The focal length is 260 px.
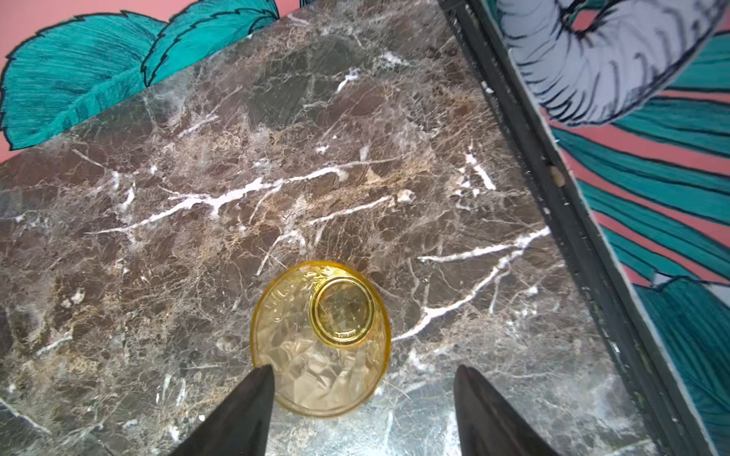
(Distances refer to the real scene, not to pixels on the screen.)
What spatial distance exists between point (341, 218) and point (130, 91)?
0.28 meters

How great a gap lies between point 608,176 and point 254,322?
0.32 meters

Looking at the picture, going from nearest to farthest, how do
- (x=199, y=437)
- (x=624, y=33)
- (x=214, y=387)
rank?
(x=199, y=437), (x=624, y=33), (x=214, y=387)

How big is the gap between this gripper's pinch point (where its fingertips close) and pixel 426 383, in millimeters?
161

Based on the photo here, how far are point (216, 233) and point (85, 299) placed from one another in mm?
153

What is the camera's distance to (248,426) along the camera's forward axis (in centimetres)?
7.7

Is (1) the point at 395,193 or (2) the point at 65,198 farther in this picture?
(2) the point at 65,198

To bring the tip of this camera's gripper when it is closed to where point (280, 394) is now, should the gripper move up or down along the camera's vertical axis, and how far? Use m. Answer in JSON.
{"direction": "down", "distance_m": 0.035}

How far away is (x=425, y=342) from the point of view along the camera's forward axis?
0.23 metres

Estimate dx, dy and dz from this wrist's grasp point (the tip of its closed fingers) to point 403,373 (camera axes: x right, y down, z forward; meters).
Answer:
(0.039, 0.064, 0.135)

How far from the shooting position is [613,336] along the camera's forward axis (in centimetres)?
22.3

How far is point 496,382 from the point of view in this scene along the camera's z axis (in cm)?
22.1

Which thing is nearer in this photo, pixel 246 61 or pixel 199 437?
pixel 199 437

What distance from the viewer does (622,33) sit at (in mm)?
189

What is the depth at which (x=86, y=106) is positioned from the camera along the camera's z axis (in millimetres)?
280

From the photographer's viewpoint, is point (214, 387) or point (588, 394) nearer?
point (588, 394)

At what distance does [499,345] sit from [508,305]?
1.34 inches

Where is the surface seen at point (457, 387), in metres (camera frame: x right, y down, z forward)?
(0.032, 0.048, 0.086)

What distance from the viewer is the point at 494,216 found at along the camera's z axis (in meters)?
0.23

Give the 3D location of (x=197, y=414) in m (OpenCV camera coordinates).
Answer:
(-0.157, 0.159, 0.243)

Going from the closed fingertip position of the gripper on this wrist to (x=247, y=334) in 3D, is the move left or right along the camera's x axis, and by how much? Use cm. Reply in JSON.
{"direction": "left", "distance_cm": 10.8}

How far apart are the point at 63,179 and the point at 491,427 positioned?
0.43 meters

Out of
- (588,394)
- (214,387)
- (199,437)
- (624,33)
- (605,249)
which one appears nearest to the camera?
(199,437)

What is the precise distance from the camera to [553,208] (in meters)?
0.24

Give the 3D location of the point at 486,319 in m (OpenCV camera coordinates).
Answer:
(0.110, 0.069, 0.226)

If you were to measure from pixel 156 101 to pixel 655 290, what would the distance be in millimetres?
528

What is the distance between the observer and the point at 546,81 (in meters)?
0.27
